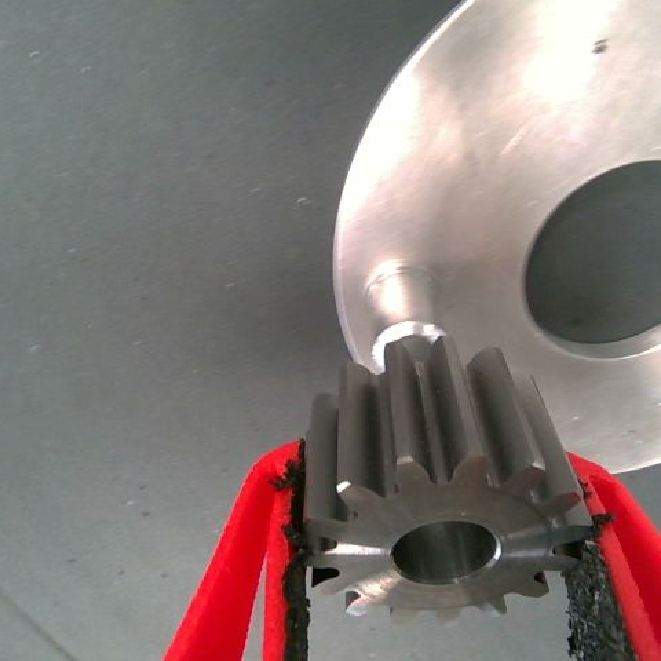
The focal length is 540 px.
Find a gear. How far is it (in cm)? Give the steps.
Location: (444, 496)
Edge pixels: (305, 495), (568, 461)
Size in the image = √((568 - 305)² + (495 - 461)²) = 265 px
Physical size ≈ 3.7 cm
Depth = focal length × physical size / size in the image = 540 × 3.7 / 265 = 7.5 cm
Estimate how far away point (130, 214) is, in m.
0.120
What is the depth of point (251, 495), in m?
0.076
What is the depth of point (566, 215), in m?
0.124
